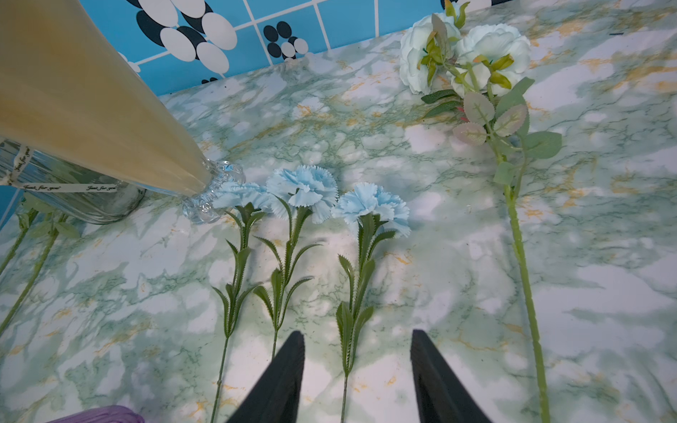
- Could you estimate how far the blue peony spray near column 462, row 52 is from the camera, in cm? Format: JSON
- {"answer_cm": 24.8}
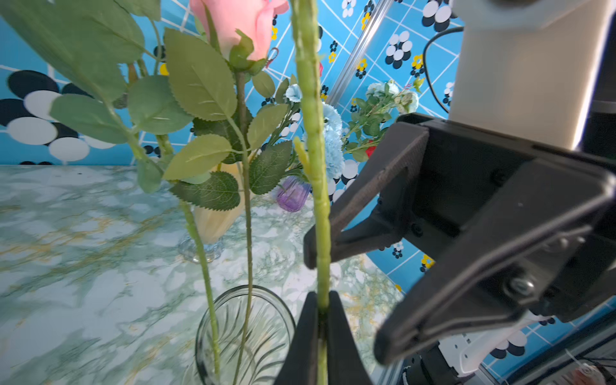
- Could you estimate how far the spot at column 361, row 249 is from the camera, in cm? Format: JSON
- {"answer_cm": 10.9}
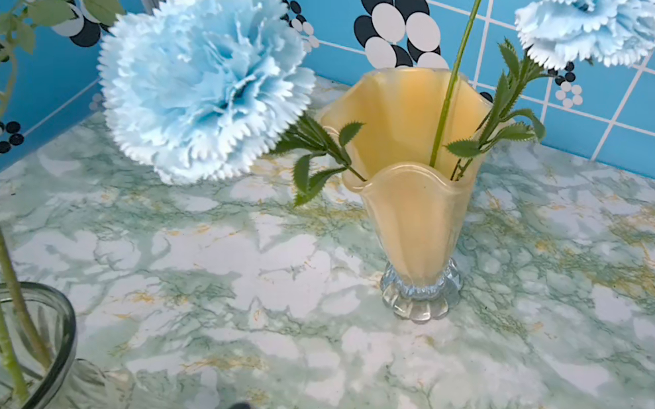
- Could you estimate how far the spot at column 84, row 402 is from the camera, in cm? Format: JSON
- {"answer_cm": 31.8}
